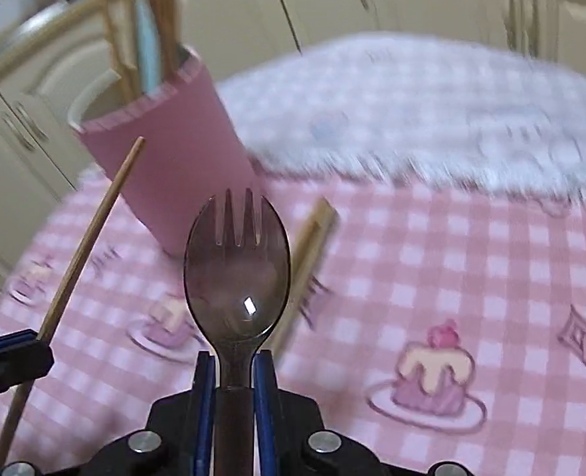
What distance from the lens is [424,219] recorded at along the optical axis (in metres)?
0.230

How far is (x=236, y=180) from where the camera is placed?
0.240m

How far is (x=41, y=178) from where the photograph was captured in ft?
3.346

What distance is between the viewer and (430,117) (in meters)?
0.281

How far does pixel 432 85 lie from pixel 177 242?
23.4 centimetres

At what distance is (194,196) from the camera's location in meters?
0.223

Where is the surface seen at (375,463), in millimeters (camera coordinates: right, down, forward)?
(18, 45, 73)

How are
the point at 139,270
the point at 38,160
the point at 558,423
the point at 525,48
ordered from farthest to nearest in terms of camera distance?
1. the point at 38,160
2. the point at 525,48
3. the point at 139,270
4. the point at 558,423

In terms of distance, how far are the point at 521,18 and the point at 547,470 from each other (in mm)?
746

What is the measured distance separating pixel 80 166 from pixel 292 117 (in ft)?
3.232

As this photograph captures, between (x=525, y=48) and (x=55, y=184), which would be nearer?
(x=525, y=48)

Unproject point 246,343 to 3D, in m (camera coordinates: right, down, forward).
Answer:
(-0.013, 0.031, 0.119)

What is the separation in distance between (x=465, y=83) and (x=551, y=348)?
221 millimetres

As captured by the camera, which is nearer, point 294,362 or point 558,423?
point 558,423

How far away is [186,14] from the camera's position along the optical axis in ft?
3.373

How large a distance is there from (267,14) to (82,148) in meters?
0.711

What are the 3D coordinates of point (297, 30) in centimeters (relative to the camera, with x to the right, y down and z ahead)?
(3.3, -68.5, 123.3)

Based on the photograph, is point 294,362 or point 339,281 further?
point 339,281

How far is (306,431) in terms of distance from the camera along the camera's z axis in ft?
0.283

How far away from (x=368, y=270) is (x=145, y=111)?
5.51 inches

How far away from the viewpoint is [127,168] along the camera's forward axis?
181mm

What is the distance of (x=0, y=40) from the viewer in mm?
1134

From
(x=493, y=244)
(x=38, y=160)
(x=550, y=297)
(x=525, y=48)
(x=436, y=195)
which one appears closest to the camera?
(x=550, y=297)
